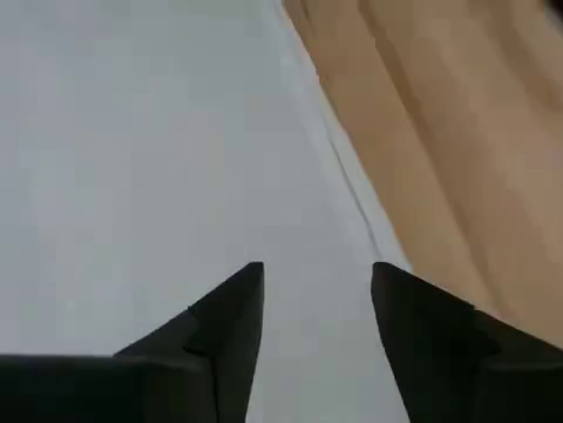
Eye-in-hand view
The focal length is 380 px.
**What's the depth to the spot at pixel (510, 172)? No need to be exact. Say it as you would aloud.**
twenty-three centimetres

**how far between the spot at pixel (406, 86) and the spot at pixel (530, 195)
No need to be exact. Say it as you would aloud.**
eleven centimetres

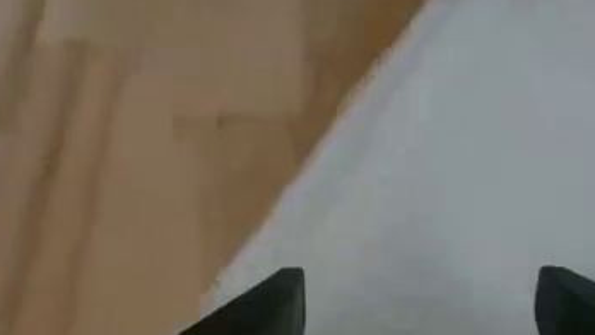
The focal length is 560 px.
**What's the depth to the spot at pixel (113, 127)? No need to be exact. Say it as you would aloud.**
seventeen centimetres

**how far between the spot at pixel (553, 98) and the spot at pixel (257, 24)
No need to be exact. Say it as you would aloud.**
ten centimetres

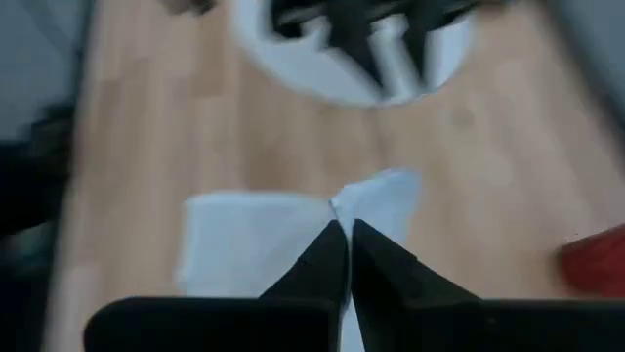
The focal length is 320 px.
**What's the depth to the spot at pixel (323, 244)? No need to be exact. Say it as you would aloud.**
eight centimetres

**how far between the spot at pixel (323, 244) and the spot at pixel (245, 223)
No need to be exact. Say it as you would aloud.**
twenty-nine centimetres

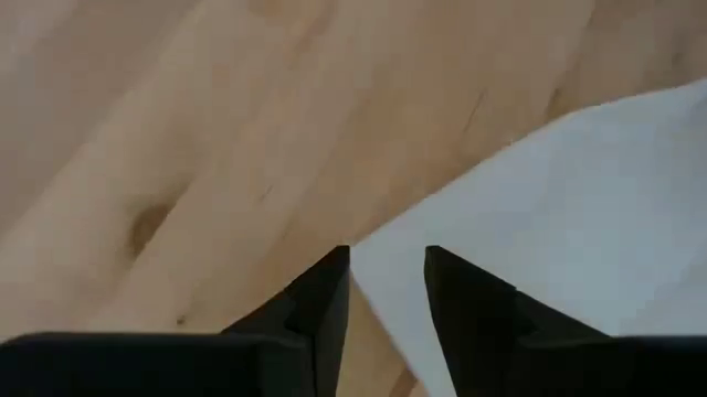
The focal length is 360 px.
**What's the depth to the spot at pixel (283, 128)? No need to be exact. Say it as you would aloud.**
sixteen centimetres

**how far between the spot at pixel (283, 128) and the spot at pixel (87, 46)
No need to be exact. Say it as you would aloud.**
nine centimetres

